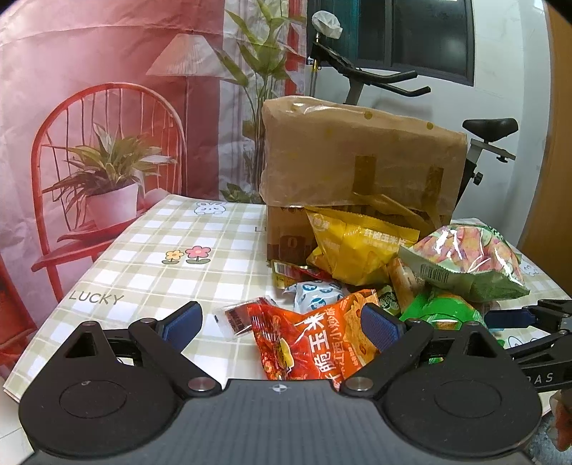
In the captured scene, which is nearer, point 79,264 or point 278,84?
point 79,264

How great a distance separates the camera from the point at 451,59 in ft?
2.988

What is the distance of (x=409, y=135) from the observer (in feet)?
0.949

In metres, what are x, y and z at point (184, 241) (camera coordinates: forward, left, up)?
(0.416, 0.155, 0.001)

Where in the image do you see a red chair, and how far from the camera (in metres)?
(52,260), 0.424 metres

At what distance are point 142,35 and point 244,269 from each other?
563 mm

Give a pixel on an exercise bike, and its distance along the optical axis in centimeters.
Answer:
(490, 129), 66.6 centimeters

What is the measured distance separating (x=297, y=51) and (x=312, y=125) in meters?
0.734

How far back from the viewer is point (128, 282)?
1.026 feet

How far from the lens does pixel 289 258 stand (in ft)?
1.212

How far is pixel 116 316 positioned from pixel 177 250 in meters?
0.156

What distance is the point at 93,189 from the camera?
0.469 meters

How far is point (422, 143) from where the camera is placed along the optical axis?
0.966 feet

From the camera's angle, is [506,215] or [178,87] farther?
[506,215]

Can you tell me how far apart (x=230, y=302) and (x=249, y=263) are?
83 millimetres

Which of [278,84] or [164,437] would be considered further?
[278,84]

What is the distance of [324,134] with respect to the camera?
29.1 cm

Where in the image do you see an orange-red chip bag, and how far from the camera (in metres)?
(311, 343), 0.184 metres

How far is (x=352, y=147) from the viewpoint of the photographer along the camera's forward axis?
29.8 centimetres

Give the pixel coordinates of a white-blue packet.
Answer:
[318,293]

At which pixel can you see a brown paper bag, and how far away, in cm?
(358,161), 30.6 cm

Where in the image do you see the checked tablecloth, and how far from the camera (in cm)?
[161,250], 38.9 cm

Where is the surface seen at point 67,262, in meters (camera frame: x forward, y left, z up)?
(0.456, 0.473, -0.044)
